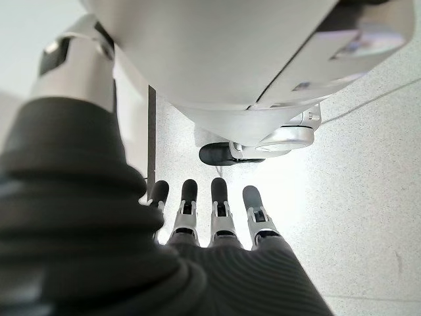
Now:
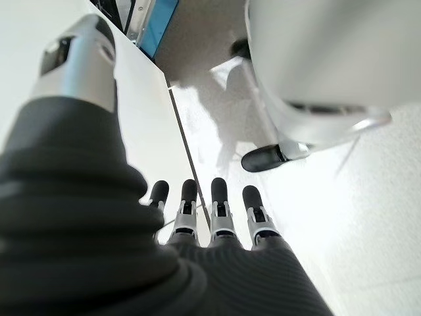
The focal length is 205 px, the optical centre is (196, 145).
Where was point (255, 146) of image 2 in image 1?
[216, 140]
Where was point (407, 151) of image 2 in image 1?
[345, 183]
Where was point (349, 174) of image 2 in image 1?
[288, 189]
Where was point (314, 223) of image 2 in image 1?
[242, 222]
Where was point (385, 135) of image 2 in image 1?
[331, 164]
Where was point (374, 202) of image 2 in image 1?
[299, 219]
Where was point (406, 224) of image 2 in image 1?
[319, 245]
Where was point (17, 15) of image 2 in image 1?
out of view
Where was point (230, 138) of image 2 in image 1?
[196, 125]
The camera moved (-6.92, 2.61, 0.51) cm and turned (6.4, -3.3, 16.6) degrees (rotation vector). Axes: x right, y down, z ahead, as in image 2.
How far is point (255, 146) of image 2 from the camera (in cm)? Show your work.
In image 1: (216, 140)
Lens distortion: small
Corrected for the turn = (216, 140) rotated by (-6.4, 3.3, -16.6) degrees = (229, 155)
Shift in x = 229 − 255 = -26 px
Pixels from centre = 229 − 196 = 33 px
Depth = (focal length × move right − pixels from centre × move ahead) ÷ shift = (205 × (-6.92) − 33 × 0.51) ÷ (-26) = (-1418.6 − 16.83) ÷ (-26) = -1435.43 ÷ (-26) = 55.2 cm
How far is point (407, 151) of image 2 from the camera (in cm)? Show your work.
In image 1: (345, 183)
Lens distortion: too large to triangulate
Estimated depth ≈ 50.6 cm
